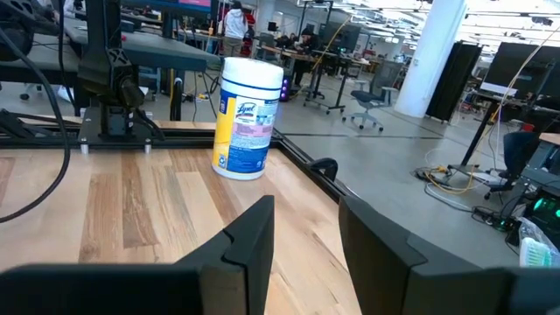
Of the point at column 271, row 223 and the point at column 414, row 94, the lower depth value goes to the point at column 271, row 223.
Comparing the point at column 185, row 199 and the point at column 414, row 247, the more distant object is the point at column 185, row 199.
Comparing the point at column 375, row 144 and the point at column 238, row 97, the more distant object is the point at column 375, row 144.
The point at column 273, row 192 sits 531 millimetres from the camera.
